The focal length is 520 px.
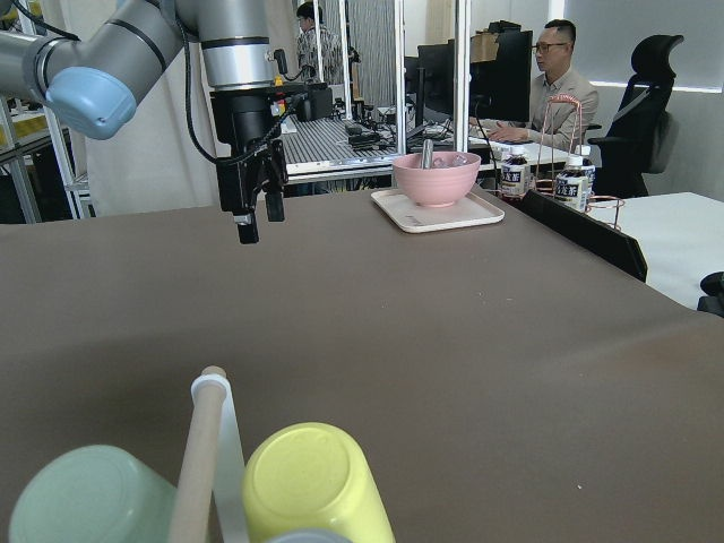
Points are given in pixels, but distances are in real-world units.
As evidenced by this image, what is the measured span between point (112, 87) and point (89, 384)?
329 mm

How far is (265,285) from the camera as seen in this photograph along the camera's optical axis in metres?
0.823

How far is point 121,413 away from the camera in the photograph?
543 mm

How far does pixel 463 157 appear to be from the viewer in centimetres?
122.7

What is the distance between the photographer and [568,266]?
82.4 centimetres

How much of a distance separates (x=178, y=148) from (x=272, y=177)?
4.570 feet

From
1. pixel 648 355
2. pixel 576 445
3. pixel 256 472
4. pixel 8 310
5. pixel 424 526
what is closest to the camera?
pixel 256 472

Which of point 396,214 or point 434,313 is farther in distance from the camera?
point 396,214

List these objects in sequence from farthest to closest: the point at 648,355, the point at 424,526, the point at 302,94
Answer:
the point at 648,355 > the point at 302,94 > the point at 424,526

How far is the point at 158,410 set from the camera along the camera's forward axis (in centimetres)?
54.6

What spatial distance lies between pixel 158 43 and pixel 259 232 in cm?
57.4

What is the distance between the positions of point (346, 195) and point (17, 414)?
2.958 ft

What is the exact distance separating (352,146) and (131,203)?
0.876 metres

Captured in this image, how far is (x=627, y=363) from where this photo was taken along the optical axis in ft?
1.870

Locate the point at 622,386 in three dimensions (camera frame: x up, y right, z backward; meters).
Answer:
(-0.119, 0.265, -0.535)

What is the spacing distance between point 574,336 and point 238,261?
57.2 centimetres

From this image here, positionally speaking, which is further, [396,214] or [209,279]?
[396,214]

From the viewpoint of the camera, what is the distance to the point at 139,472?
239mm

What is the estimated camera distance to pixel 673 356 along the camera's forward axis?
0.576 m

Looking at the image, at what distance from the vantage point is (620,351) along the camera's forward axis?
0.595 meters

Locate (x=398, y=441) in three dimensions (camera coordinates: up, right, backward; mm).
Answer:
(-157, 32, -479)

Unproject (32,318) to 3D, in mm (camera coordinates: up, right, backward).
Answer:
(-71, -485, -764)

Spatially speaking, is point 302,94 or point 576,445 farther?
point 302,94
